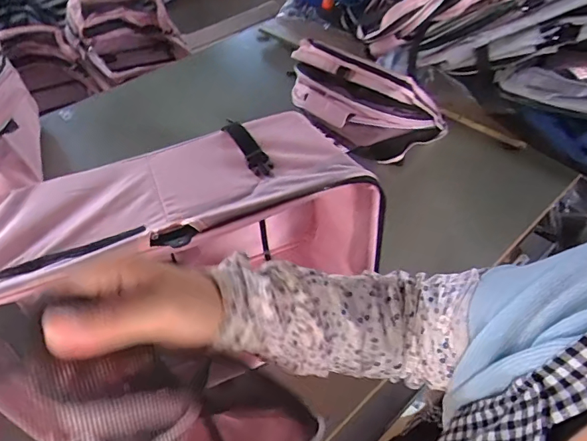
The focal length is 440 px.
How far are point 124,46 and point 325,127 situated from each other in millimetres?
1056

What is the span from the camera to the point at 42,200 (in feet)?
1.904

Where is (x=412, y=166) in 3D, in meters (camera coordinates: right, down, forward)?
(0.281, -0.128, 1.035)

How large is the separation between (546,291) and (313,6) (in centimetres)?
132.5

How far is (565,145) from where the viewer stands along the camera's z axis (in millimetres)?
763

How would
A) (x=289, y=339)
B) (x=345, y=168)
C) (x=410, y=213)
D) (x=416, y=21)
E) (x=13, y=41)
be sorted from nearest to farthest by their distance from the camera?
1. (x=289, y=339)
2. (x=345, y=168)
3. (x=416, y=21)
4. (x=410, y=213)
5. (x=13, y=41)

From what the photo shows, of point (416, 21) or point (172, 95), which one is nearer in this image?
point (416, 21)

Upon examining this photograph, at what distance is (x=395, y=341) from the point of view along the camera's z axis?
35.4 cm

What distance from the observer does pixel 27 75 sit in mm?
1534

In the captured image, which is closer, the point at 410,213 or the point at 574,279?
the point at 574,279

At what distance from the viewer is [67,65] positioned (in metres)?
1.636

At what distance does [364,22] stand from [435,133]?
334mm

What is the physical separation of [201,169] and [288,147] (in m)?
0.125

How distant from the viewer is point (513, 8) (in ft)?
2.505

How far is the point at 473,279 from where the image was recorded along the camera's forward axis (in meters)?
0.336

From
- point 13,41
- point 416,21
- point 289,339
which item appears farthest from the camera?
point 13,41

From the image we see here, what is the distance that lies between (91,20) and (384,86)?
143.9 centimetres

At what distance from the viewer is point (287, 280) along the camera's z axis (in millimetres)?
315

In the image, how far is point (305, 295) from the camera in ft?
1.029

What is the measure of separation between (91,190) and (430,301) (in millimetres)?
468

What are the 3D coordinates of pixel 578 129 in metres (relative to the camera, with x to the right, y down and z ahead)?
(0.489, -0.156, 0.751)

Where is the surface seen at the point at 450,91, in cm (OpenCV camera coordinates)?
(39.6, -32.5, 110.0)

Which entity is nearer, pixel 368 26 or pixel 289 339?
pixel 289 339
